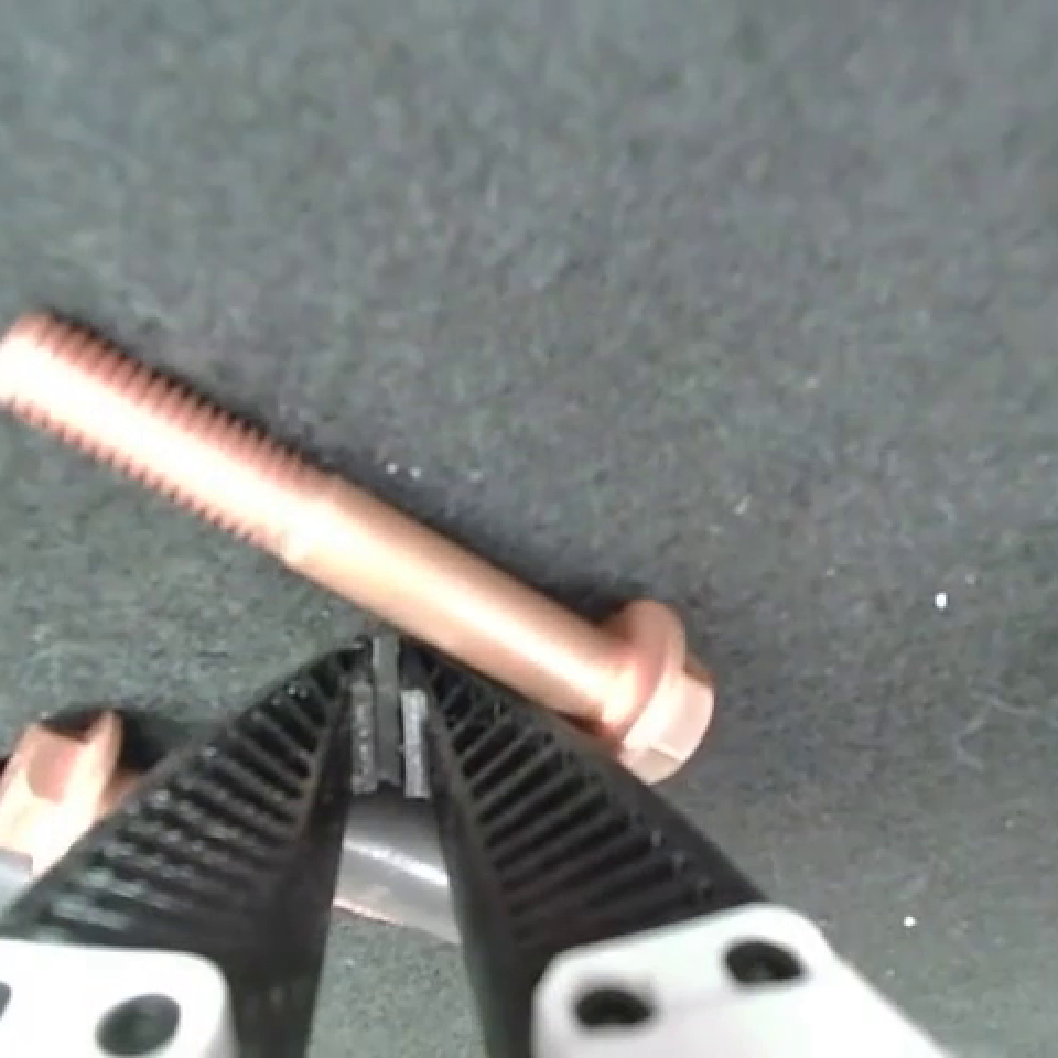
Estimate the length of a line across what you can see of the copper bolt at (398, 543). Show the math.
Physical span: about 9.5 cm
Edge pixels: (19, 322), (708, 723)
Apparent span = sqrt((708 - 19)^2 + (723 - 322)^2) = 797 px
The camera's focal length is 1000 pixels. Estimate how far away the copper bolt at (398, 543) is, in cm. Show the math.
Distance = focal length * physical span / apparent span = 1000 * 9.5 / 797 = 11.9 cm
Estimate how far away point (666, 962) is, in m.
0.074
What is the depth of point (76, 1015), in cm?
6.7
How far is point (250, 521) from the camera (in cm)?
11.8
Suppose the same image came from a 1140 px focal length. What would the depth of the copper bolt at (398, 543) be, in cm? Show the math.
Distance = focal length * physical span / apparent span = 1140 * 9.5 / 797 = 13.6 cm
